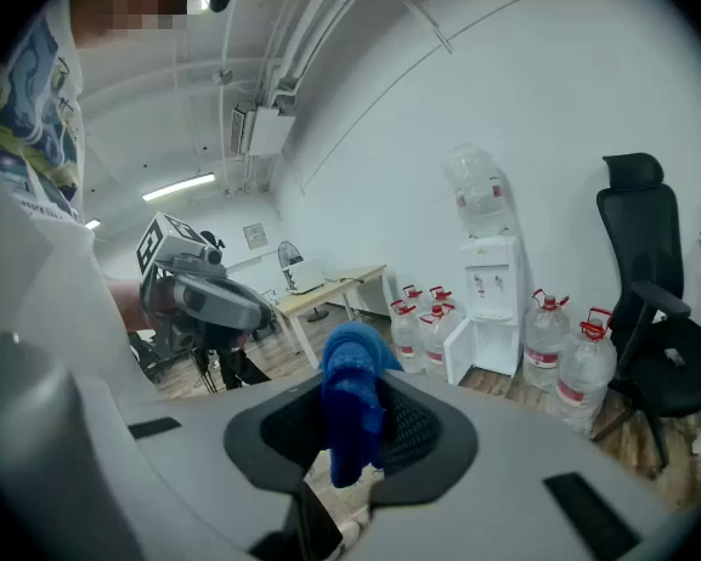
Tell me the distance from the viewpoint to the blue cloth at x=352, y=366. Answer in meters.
About 0.08 m.
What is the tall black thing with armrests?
An office chair
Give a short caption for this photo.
A gripper holds a blue item in a white-walled room with a desk, a water dispenser and an office chair.
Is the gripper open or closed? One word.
Closed
